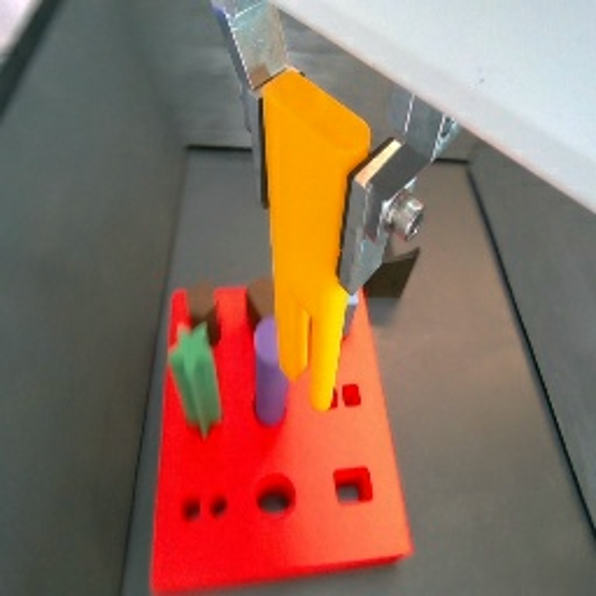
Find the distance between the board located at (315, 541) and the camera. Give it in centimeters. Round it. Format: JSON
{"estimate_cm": 33}
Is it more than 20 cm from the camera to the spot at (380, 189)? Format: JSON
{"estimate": false}
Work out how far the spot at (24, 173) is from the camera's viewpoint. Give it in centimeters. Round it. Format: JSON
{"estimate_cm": 37}
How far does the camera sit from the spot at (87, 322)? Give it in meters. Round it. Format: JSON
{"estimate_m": 0.38}
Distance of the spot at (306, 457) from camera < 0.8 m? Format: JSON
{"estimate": true}
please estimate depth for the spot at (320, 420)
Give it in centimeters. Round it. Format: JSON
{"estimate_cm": 37}
